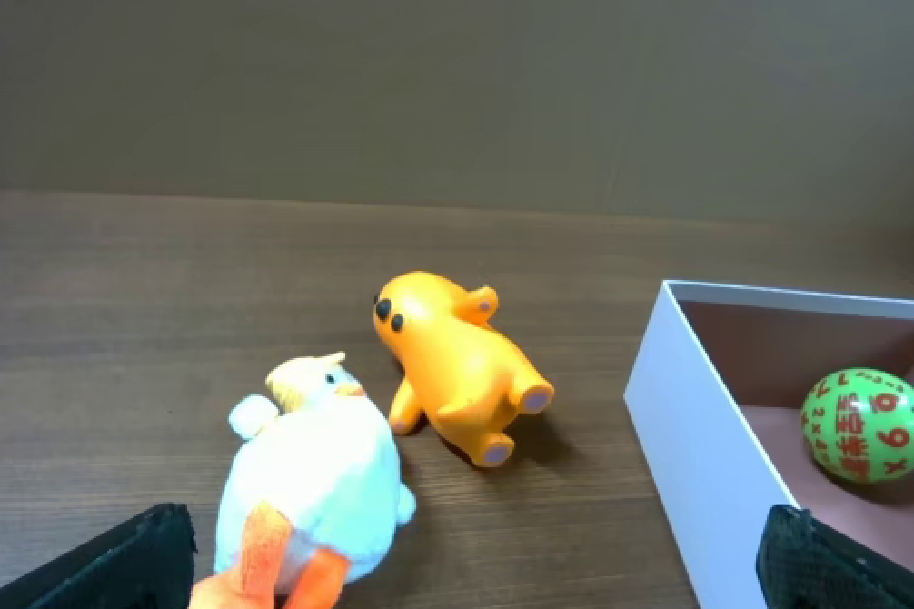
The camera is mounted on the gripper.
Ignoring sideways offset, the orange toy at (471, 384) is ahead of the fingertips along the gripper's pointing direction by 7.5 inches.
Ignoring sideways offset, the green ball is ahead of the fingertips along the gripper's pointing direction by 7.7 inches.
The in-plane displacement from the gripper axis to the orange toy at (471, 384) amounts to 0.1 inches to the left and 3.5 inches down.
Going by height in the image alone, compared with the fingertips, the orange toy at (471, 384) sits higher.
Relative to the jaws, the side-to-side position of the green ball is 8.4 inches to the right.
